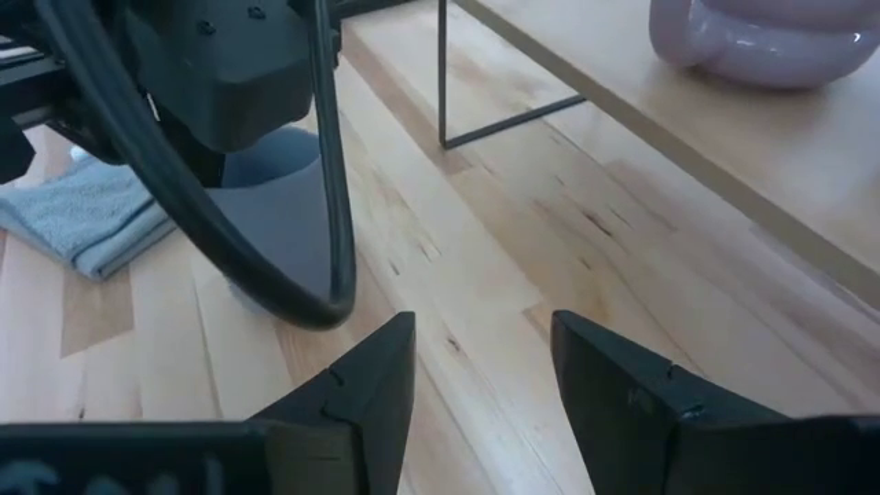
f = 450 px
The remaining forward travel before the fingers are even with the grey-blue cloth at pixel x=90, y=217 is 0.248m.
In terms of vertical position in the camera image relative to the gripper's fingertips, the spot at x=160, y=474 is further down.
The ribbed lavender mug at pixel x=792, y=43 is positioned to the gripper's right.
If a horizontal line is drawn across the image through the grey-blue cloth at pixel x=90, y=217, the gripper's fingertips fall below it.
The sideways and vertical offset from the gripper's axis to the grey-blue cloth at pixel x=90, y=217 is 0.295m left and 0.046m down.
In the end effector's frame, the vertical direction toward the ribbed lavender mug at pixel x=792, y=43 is up.
